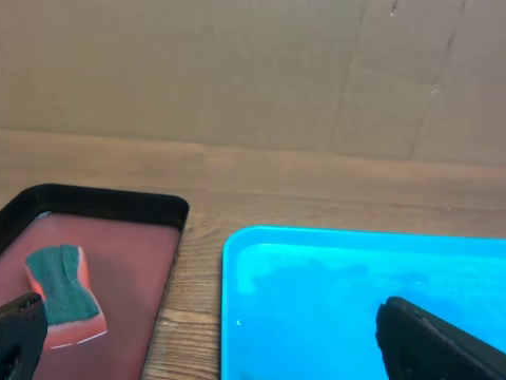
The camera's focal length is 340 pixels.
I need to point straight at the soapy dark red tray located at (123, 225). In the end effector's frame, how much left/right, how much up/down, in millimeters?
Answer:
102 millimeters left and 136 millimeters down.
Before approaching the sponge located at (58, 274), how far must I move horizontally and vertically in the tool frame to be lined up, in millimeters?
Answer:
130 millimeters left and 118 millimeters down.
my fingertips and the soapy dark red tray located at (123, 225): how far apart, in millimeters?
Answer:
Roughly 314 millimeters.
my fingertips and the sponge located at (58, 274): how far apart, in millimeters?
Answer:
Roughly 235 millimeters.
